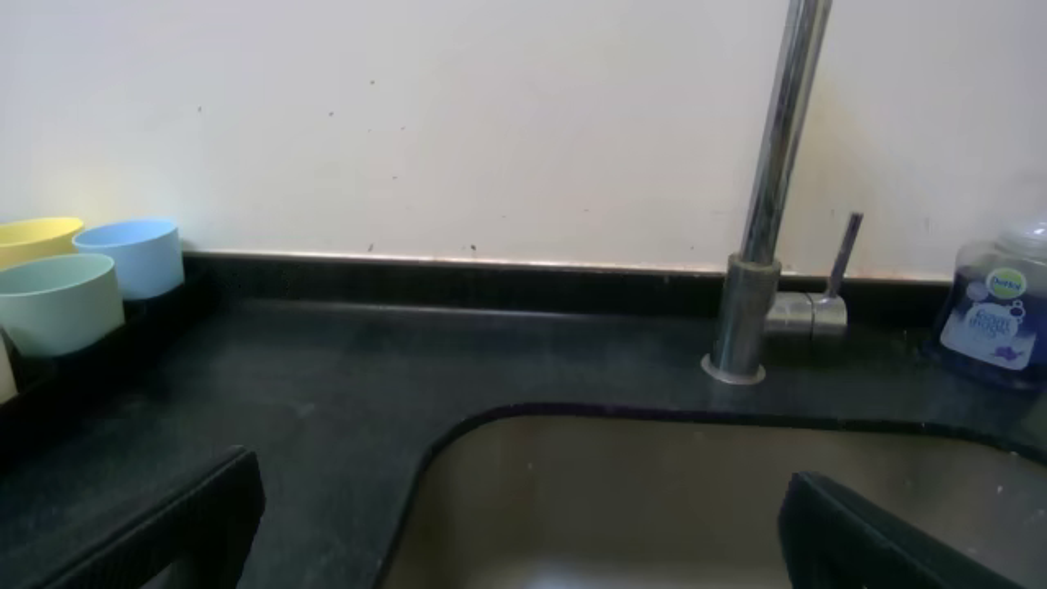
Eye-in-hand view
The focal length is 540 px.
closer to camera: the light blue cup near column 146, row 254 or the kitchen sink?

kitchen sink

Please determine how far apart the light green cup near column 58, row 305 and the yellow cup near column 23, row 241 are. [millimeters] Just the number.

177

